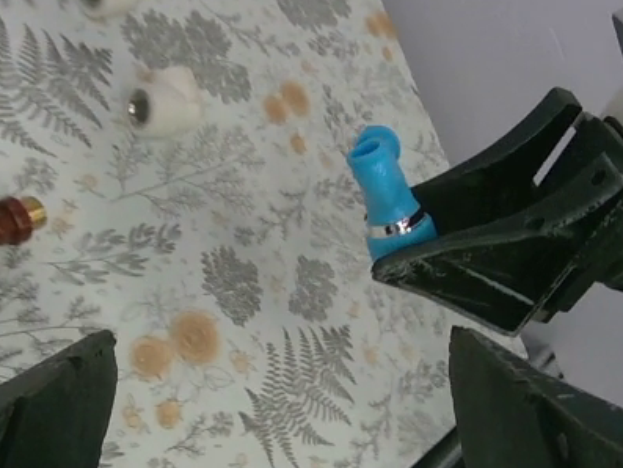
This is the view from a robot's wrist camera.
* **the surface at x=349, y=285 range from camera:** 57.4 centimetres
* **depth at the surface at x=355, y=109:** 69.4 centimetres
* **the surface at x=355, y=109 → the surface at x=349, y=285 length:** 22.2 centimetres
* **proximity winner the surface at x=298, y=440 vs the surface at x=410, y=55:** the surface at x=298, y=440
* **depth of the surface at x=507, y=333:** 32.3 centimetres
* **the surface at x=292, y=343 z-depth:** 49.4 centimetres
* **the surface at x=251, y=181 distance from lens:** 52.6 centimetres
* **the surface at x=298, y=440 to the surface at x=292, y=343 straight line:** 7.7 centimetres
